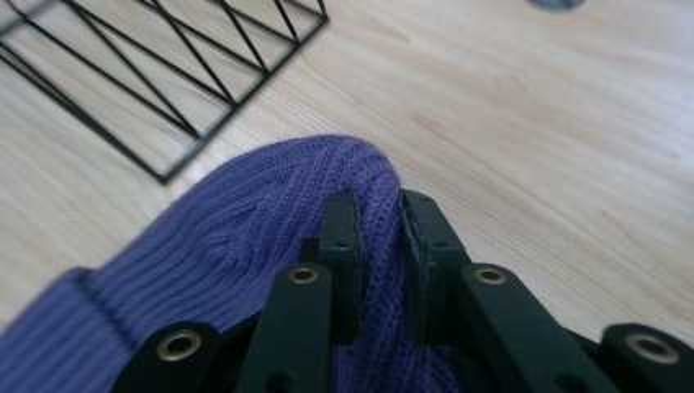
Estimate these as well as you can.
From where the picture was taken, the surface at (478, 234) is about 18.8 cm away.
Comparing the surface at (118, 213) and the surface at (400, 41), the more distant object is the surface at (400, 41).
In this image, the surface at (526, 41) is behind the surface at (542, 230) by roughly 5.2 cm.
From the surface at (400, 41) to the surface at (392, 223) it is 18.5 cm.
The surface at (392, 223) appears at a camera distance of 10.0 cm.
